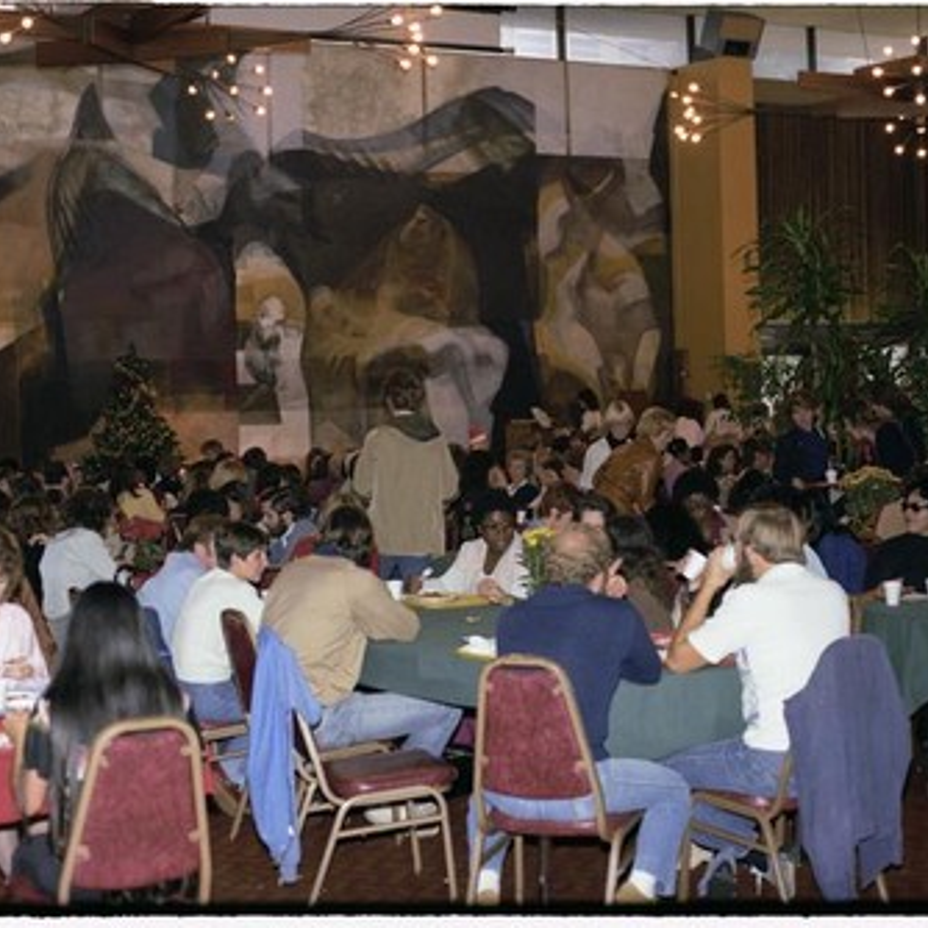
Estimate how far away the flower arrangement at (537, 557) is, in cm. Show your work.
Endpoints: (538, 525), (527, 589)
Physical size ≈ 24.2 cm
Size in pixels = √((538 − 527)² + (589 − 525)²) = 65 px
Focal length ≈ 1780 px
Depth = focal length × physical size ÷ size in pixels = 1780 × 24.2 ÷ 65 = 662.7 cm
